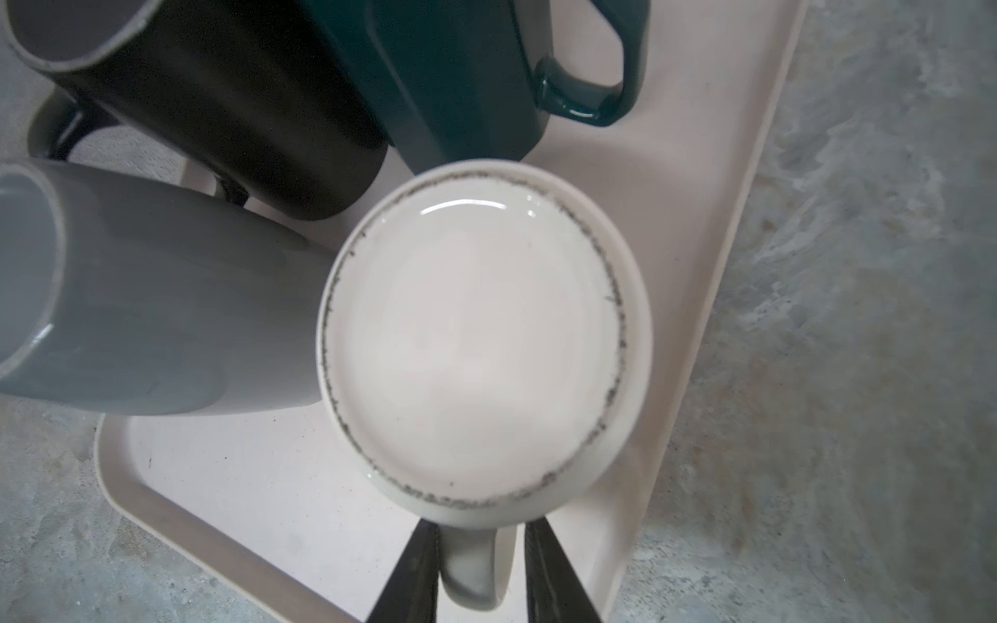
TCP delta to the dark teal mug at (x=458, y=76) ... 9mm to the left, 106mm up, 72mm forward
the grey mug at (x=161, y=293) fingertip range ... 108mm
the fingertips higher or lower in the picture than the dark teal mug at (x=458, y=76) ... lower
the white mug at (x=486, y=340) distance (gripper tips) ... 52mm
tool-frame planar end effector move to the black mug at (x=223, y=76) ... 82mm to the left, 105mm up
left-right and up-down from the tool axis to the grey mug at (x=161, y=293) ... 90mm to the left, 54mm up
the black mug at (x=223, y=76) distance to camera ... 109mm
